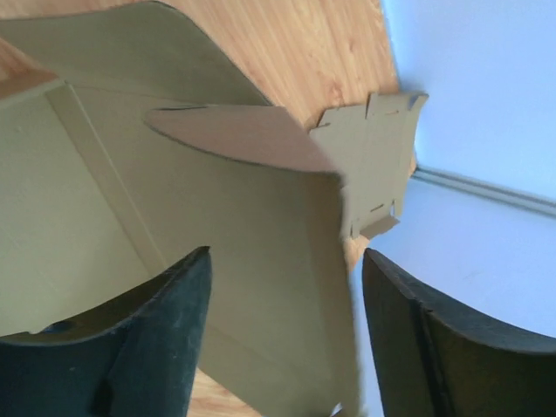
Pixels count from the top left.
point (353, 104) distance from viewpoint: 60.5 cm
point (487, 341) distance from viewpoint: 6.5 cm
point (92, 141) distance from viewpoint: 30.3 cm
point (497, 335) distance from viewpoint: 7.1 cm
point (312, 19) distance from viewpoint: 48.3 cm
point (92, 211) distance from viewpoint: 35.3 cm
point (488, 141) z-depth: 71.4 cm
